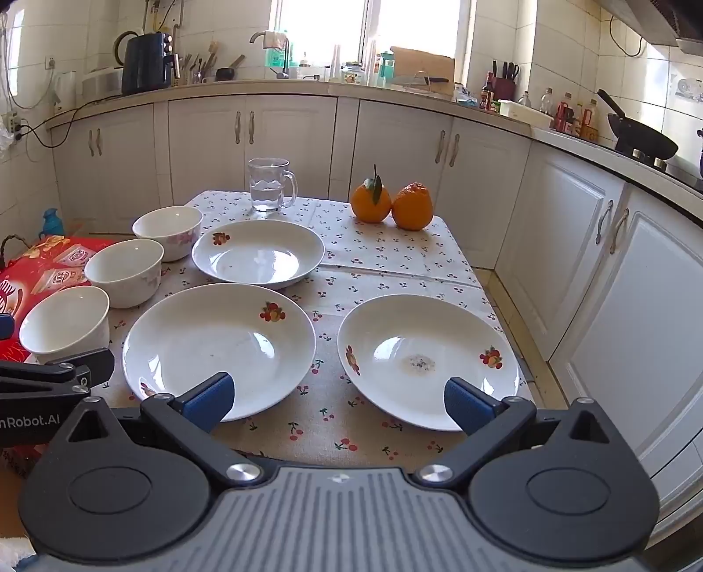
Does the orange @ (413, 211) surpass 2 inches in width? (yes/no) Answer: Yes
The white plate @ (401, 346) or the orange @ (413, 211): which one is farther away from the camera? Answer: The orange
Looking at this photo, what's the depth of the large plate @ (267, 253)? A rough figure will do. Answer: Around 19 inches
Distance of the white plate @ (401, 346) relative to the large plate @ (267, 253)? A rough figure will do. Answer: Around 10 inches
